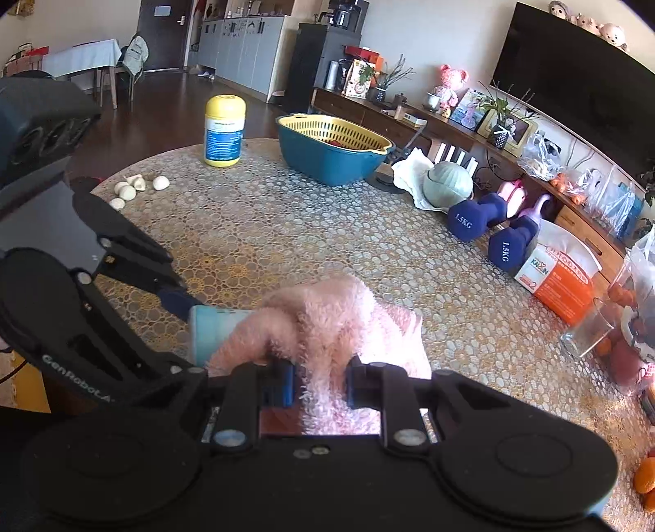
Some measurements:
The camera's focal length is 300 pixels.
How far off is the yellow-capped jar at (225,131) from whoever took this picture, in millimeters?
398 mm
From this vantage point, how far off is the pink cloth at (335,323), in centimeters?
11.8 cm
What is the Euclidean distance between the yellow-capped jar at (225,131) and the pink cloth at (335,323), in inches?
15.6 in
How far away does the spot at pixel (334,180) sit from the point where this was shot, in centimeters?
45.2 cm
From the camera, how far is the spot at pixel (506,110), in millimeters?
1375 mm
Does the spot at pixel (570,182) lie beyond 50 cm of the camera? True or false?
True
